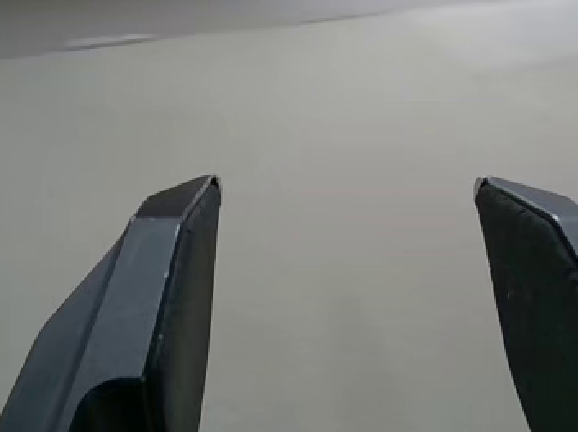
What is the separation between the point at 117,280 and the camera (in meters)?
0.07

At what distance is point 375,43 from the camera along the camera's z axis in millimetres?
285

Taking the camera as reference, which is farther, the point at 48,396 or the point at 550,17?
the point at 550,17

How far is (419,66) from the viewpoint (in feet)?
0.91

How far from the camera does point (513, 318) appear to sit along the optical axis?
0.09 meters

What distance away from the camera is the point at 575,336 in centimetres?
7.0

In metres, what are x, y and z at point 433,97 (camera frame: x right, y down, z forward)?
(0.059, -0.049, 0.262)

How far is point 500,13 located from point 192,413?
297mm

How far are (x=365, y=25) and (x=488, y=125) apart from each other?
79 mm

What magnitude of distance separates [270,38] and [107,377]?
233mm

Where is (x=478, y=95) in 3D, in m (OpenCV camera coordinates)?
(0.080, -0.050, 0.267)

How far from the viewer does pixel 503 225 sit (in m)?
0.09

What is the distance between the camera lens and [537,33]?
311 millimetres

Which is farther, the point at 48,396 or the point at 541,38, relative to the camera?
the point at 541,38

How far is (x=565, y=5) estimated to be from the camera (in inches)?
13.20

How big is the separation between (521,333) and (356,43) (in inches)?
8.57

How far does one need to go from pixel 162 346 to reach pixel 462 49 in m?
0.26

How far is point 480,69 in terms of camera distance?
0.28 m

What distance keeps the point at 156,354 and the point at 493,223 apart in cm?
5.8

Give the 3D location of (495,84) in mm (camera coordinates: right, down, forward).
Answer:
(89, -57, 275)
